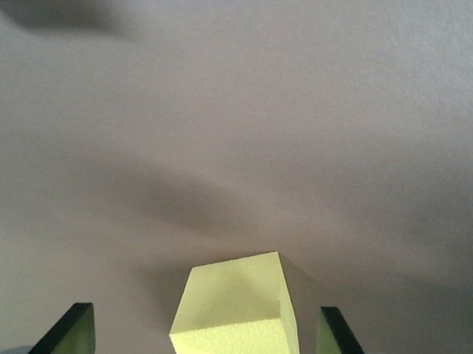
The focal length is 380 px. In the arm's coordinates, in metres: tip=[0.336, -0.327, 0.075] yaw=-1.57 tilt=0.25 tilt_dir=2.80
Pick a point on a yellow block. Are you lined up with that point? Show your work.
Yellow block: at (233, 334)
Spot straight below the gripper: (226, 235)
Gap right in the image ≈ 0.009 m
Gap up in the image ≈ -0.024 m
Image right, in the arm's axes = (cos(yaw), sin(yaw)) = (cos(-1.57), sin(-1.57)) = (0.001, -1.000)
Image up, in the arm's axes = (-sin(yaw), cos(yaw)) = (1.000, 0.001)
Move = gap right × image right + gap up × image up = 0.009 × (0.001, -1.000) + (-0.024) × (1.000, 0.001) = (-0.024, -0.009) m
New position = tip + move = (0.336, -0.327) + (-0.024, -0.009) = (0.312, -0.336) m
Distance to move = √((-0.024)² + (-0.009)²) = 0.026 m
Lined up (within 0.02 m)? 0.026 ≥ 0.02, so no
